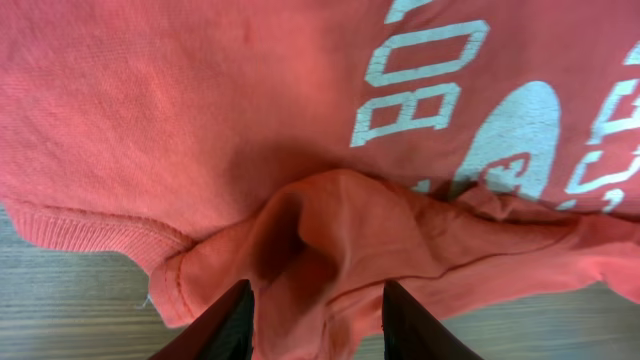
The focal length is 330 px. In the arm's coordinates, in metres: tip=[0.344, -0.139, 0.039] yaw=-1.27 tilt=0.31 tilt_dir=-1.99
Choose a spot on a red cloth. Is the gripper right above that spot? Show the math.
Red cloth: at (183, 104)
Spot straight below the gripper: (300, 231)
Offset right in the picture ~ -0.030 m
Offset up in the picture ~ 0.045 m
Picture right, in the arm's axes = (cos(yaw), sin(yaw)) = (cos(-1.27), sin(-1.27)) = (0.296, -0.955)
Picture up, in the arm's axes = (-sin(yaw), cos(yaw)) = (0.955, 0.296)
Move = offset right * picture right + offset up * picture up = -0.030 * (0.296, -0.955) + 0.045 * (0.955, 0.296) = (0.034, 0.042) m
New position = tip + move = (0.344, -0.139) + (0.034, 0.042) = (0.378, -0.097) m
Length of the move = sqrt(0.034**2 + 0.042**2) = 0.054 m
Lined up (within 0.02 m)? 0.054 >= 0.02, so no
